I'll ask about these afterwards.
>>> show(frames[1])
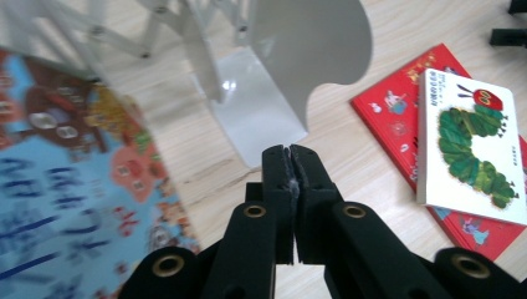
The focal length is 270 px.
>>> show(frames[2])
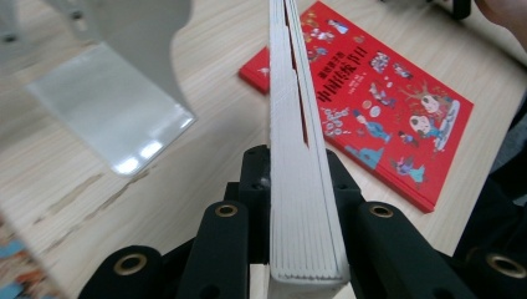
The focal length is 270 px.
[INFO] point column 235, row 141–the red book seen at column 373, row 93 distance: 0.173 m
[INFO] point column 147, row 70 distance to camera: 0.264 m
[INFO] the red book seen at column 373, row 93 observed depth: 0.315 m
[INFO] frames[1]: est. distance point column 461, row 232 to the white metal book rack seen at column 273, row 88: 0.278 m
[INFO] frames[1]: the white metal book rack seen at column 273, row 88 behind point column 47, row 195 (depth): 0.179 m
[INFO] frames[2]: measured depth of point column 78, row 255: 0.201 m
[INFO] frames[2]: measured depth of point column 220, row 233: 0.063 m
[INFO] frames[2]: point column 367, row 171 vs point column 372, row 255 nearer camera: point column 372, row 255
